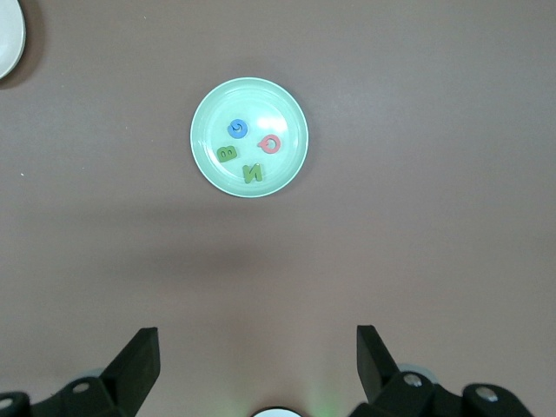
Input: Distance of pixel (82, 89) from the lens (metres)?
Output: 0.57 metres or so.
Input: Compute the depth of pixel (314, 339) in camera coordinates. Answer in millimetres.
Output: About 651 millimetres.
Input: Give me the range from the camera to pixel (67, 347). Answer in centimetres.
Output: Maybe 66 centimetres.
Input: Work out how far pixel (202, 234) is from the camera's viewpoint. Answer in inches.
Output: The depth is 24 inches.
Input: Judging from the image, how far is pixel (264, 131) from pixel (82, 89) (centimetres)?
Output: Around 32 centimetres.
